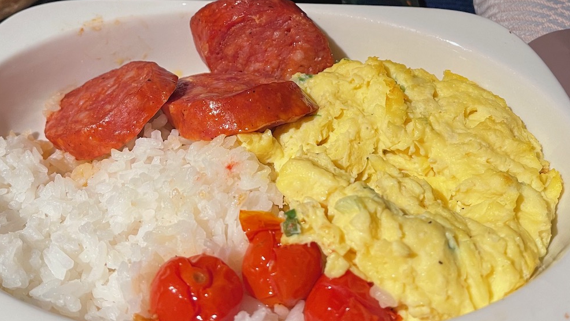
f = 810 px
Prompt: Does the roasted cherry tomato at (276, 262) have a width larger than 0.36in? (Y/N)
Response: Y

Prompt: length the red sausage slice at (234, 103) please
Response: Approximately 1.8in

